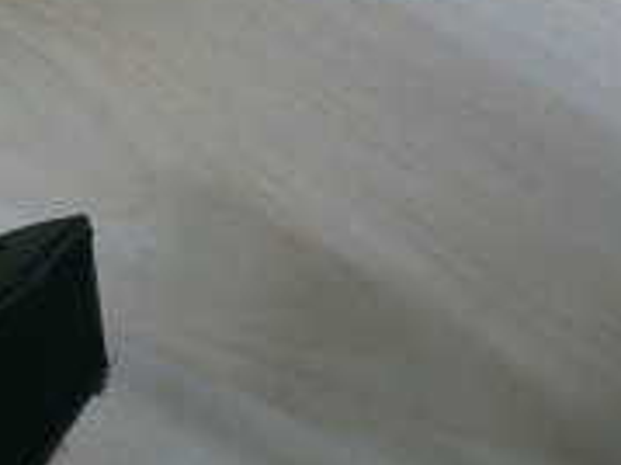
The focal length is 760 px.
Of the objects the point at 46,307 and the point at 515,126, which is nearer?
the point at 46,307

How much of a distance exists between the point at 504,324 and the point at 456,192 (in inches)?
0.89

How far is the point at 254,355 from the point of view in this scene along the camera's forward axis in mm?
126

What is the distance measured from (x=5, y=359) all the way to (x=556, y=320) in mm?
81

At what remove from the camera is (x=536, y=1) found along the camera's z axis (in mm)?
120

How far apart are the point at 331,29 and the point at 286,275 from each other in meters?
0.042

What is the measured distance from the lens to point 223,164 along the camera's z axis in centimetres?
12.7

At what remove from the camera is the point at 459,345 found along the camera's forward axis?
0.121 metres

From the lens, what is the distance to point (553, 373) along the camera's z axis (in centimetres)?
11.8

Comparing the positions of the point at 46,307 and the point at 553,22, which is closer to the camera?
the point at 46,307

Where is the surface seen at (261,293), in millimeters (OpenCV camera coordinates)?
(-8, 10, 126)

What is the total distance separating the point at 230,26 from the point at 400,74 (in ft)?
0.098

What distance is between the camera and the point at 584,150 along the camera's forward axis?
118 mm

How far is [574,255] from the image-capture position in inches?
4.65

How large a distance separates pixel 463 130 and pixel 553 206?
0.019 m

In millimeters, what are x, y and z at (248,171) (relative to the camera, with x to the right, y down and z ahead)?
(-10, -10, 126)

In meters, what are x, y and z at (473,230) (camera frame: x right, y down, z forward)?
(0.027, 0.000, 0.121)

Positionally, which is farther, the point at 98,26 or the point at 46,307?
the point at 98,26

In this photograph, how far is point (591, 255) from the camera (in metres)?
0.118

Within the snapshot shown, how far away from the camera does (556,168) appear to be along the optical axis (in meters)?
0.119

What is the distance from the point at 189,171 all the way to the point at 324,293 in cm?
3.0
